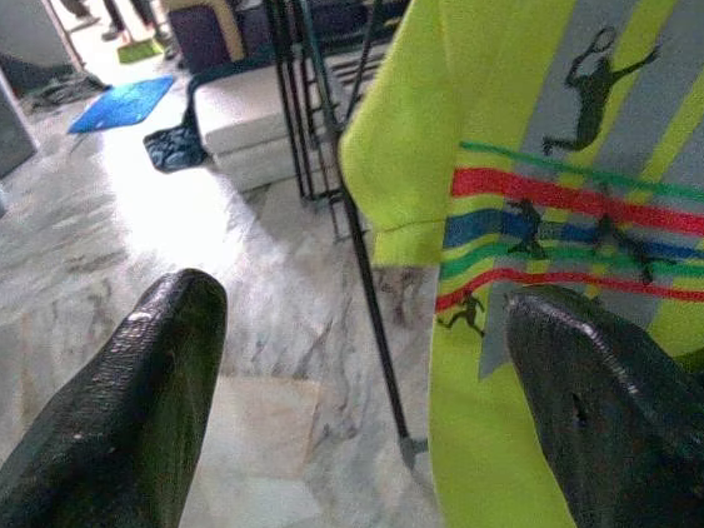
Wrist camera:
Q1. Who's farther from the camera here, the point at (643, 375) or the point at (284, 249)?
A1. the point at (284, 249)

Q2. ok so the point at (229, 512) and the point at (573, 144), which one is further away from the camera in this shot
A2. the point at (229, 512)

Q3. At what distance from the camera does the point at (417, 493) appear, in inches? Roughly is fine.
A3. 30 inches

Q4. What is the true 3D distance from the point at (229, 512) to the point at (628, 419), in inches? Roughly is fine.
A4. 33 inches

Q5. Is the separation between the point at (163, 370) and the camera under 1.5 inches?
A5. no

